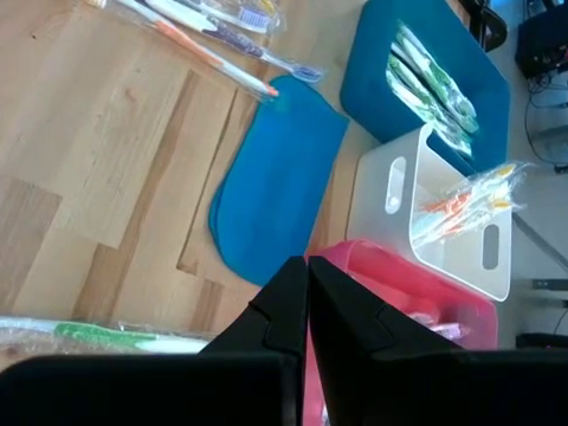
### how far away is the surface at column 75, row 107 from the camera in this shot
25.3 cm.

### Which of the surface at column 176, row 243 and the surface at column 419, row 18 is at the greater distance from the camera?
The surface at column 419, row 18.

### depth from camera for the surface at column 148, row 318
26.6 cm.

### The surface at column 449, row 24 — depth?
48.3 cm.

